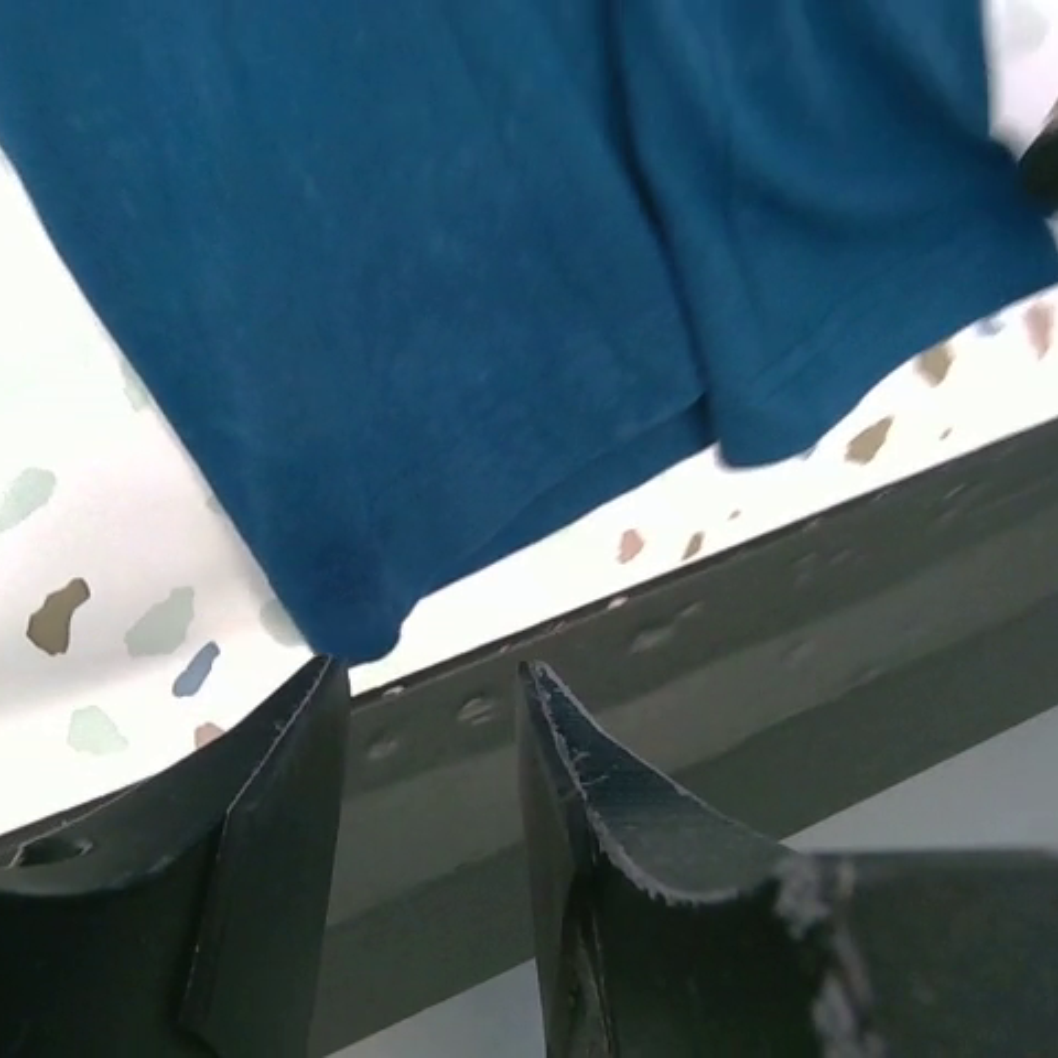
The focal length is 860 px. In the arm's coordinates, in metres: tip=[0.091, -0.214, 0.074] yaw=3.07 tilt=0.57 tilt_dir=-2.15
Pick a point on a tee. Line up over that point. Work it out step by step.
Tee: pixel (419, 287)
Where the gripper would land: (361, 553)
Gap right in the image ≈ 0.017 m
Gap up in the image ≈ 0.060 m
Image right, in the arm's axes = (cos(yaw), sin(yaw)) = (cos(3.07), sin(3.07)) = (-0.997, 0.072)
Image up, in the arm's axes = (-sin(yaw), cos(yaw)) = (-0.072, -0.997)
Move = gap right × image right + gap up × image up = 0.017 × (-0.997, 0.072) + 0.060 × (-0.072, -0.997) = (-0.021, -0.059) m
New position = tip + move = (0.091, -0.214) + (-0.021, -0.059) = (0.070, -0.273) m
Length of the move = √((-0.021)² + (-0.059)²) = 0.063 m
Lined up already (within 0.02 m)? 0.063 ≥ 0.02, so no
